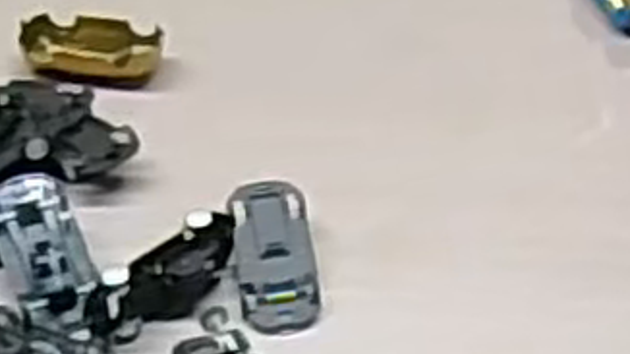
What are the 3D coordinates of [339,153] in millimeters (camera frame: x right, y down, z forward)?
(11, -10, 592)

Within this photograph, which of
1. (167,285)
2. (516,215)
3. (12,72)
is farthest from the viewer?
(12,72)

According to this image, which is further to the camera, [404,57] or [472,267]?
[404,57]

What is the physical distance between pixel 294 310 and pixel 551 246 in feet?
0.365

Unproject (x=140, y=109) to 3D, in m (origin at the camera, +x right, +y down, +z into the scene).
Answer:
(-0.077, -0.030, 0.611)

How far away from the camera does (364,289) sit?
0.535 m

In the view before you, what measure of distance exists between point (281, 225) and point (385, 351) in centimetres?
6.6

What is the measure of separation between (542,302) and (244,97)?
16.9 cm

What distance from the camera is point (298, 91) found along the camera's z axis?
620 millimetres

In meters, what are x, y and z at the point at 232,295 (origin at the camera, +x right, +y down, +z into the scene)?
(-0.030, 0.044, 0.523)

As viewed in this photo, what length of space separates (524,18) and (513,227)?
5.71 inches

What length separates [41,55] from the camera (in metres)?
0.626

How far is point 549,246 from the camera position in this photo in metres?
0.554

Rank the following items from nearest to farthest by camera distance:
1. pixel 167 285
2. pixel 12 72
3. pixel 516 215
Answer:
pixel 167 285 < pixel 516 215 < pixel 12 72

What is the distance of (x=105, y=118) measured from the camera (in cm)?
60.1

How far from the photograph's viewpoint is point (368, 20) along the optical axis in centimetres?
66.2

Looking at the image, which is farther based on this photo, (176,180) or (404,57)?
(404,57)

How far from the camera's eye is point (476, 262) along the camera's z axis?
548 millimetres

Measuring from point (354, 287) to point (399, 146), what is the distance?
8.9 cm

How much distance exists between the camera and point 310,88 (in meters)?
0.622

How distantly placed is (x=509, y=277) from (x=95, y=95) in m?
0.201

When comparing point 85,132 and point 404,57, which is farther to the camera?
point 404,57

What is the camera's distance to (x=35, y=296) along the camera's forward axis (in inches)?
20.66
